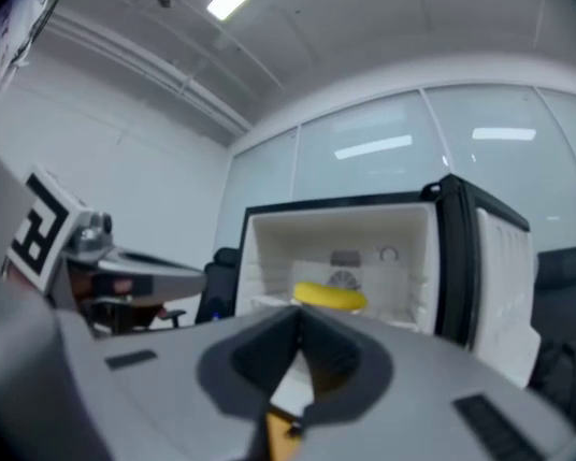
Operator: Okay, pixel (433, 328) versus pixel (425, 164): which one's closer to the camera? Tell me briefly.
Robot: Should be pixel (433, 328).
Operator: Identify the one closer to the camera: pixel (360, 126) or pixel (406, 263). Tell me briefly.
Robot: Pixel (406, 263) is nearer the lens.
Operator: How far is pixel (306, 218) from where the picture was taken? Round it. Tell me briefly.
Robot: 32 centimeters.
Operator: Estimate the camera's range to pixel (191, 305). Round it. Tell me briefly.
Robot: The camera is 164 centimeters from pixel (191, 305).
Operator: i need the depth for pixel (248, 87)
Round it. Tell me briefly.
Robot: Roughly 187 centimeters.
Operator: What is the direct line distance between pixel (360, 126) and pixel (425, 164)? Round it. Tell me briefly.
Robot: Somewhere around 56 centimeters.
